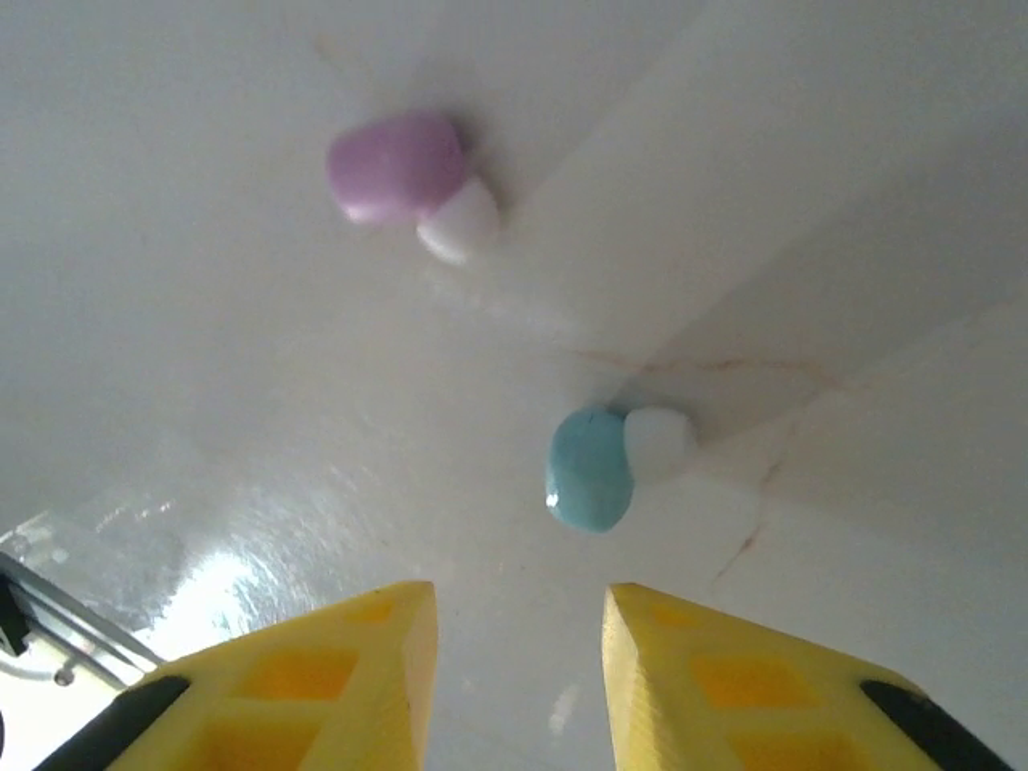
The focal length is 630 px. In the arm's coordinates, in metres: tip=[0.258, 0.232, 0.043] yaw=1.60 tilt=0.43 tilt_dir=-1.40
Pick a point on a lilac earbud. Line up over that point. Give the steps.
Lilac earbud: at (397, 169)
Spot straight below the gripper: (564, 532)
Gap right in the picture ≈ -0.026 m
Gap up in the picture ≈ 0.058 m
Picture right, in the arm's axes = (cos(yaw), sin(yaw)) = (cos(1.60), sin(1.60)) = (-0.029, 1.000)
Picture up, in the arm's axes = (-sin(yaw), cos(yaw)) = (-1.000, -0.029)
Move = gap right · picture right + gap up · picture up = -0.026 · (-0.029, 1.000) + 0.058 · (-1.000, -0.029) = (-0.057, -0.028) m
New position = tip + move = (0.258, 0.232) + (-0.057, -0.028) = (0.201, 0.204) m
Length of the move = √((-0.057)² + (-0.028)²) = 0.064 m
Lined up to begin with (within 0.02 m)? 0.064 ≥ 0.02, so no
